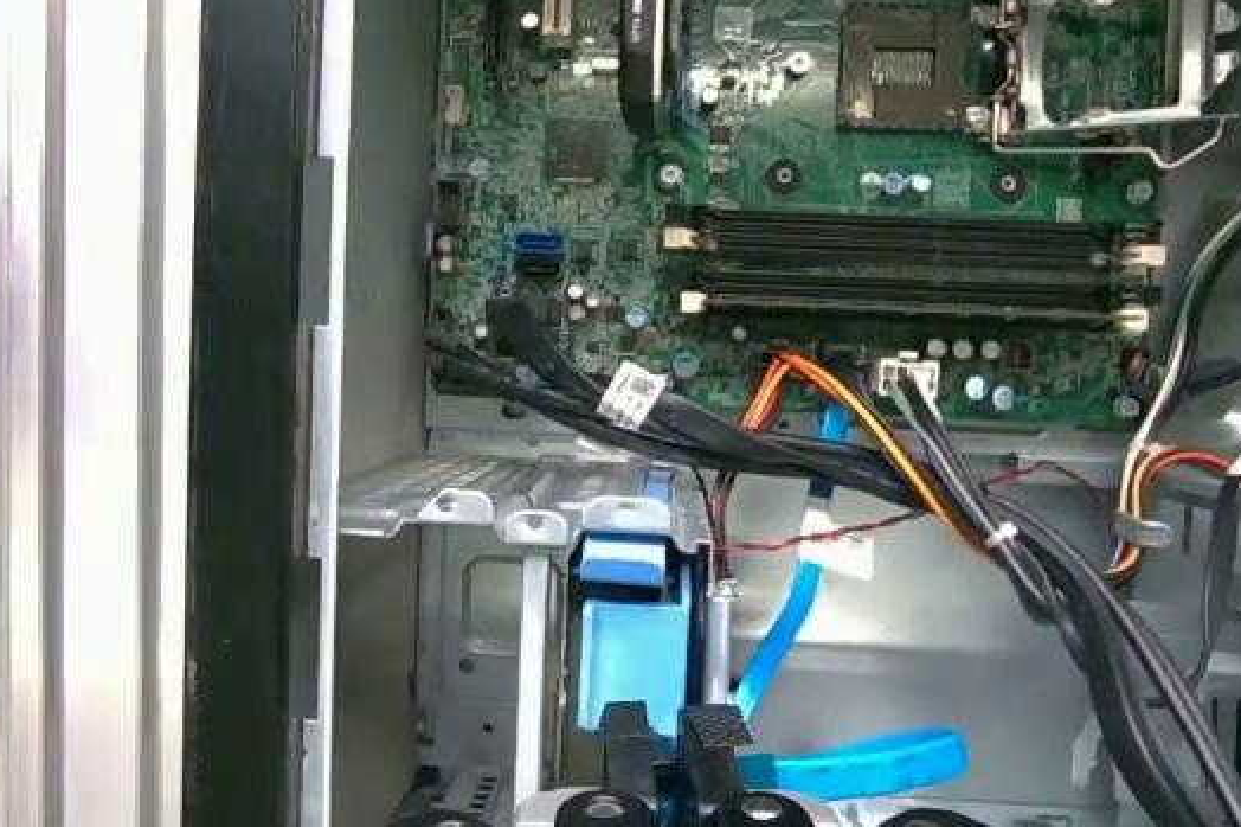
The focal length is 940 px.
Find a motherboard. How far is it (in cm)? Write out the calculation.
Location: (735, 138)
Edge pixels: (439, 84), (1151, 119)
Span in the image = √((1151 − 439)² + (119 − 84)²) = 713 px
Physical span ≈ 23.1 cm
Depth = focal length × physical span ÷ span in the image = 940 × 23.1 ÷ 713 = 30.5 cm
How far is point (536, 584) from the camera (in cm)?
19.0
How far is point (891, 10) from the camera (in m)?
0.315
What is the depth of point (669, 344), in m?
0.323
